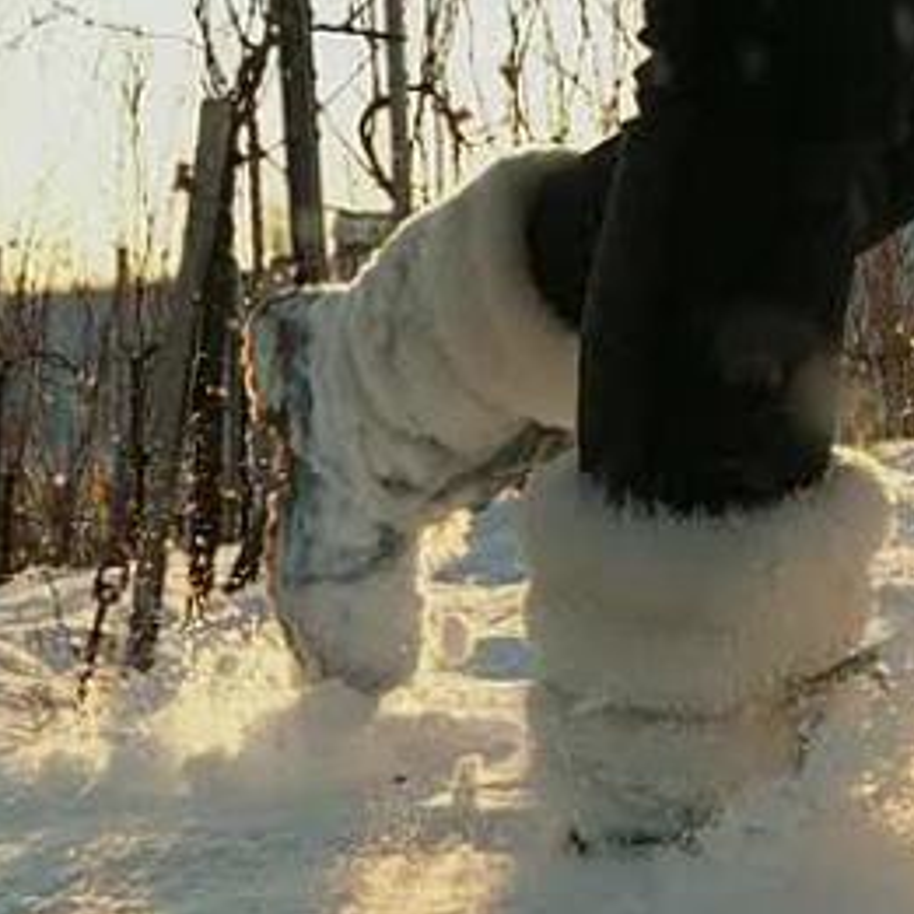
I need the width of the white fur boot @ (x=404, y=411).
Answer:
~0.16m
Work out how long the white fur boot @ (x=404, y=411) is.
Answer:
~0.31m
